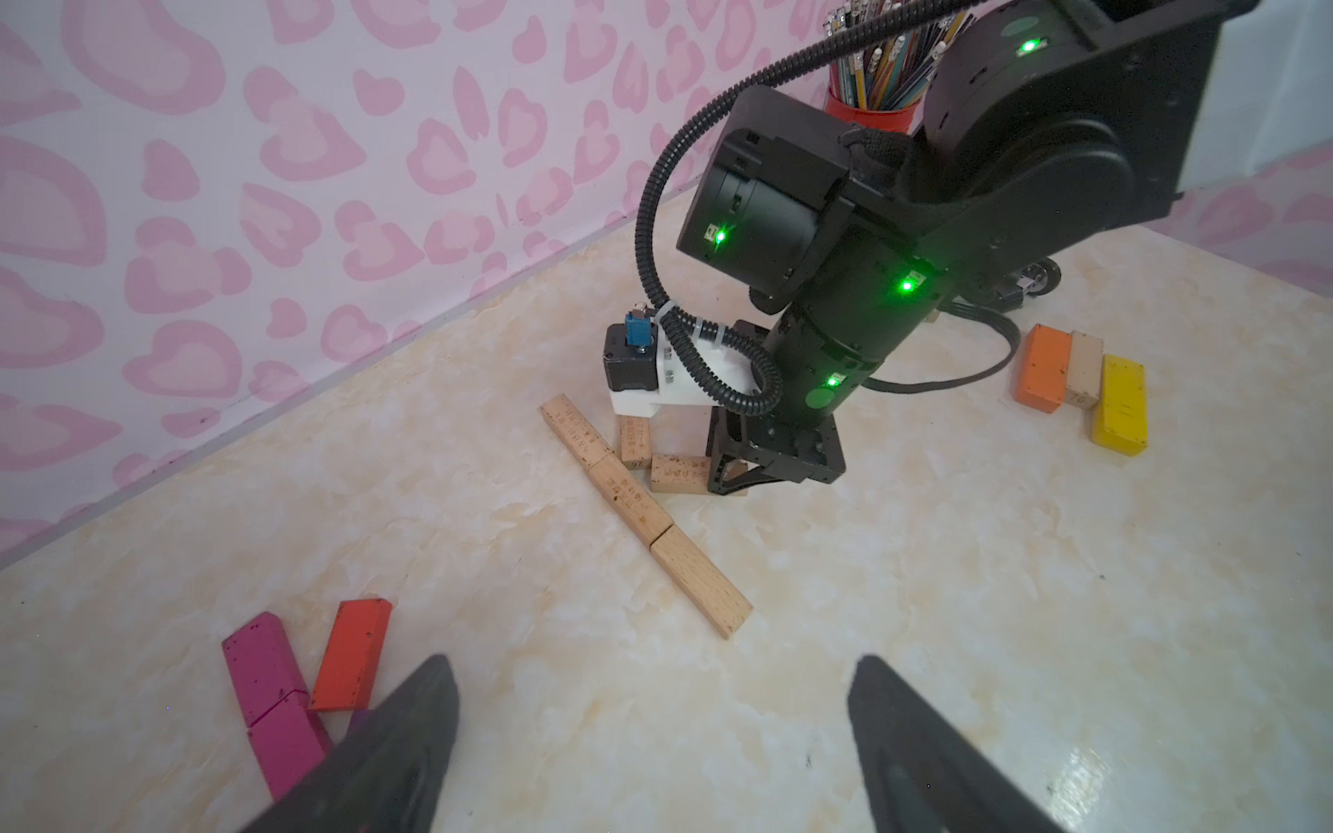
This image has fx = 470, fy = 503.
> Is the width of the red block above 2 inches?
no
